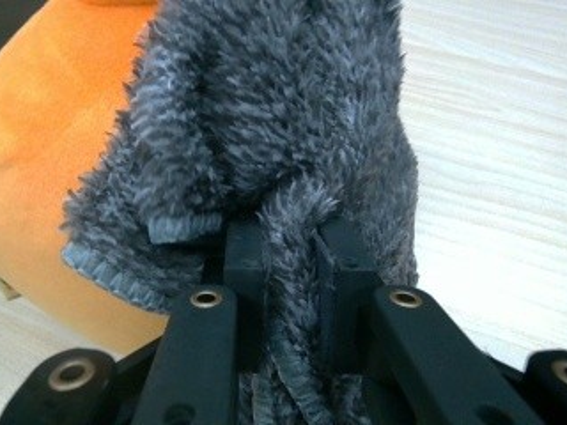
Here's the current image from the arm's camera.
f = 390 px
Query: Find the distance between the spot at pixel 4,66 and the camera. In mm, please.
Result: 90 mm
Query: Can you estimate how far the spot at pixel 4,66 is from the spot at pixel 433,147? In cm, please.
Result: 23.3 cm
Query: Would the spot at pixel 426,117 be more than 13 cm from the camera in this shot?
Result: yes
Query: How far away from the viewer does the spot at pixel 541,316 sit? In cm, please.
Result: 20.1 cm
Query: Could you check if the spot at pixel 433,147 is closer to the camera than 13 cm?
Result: no
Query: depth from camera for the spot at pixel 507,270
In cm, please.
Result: 21.3 cm
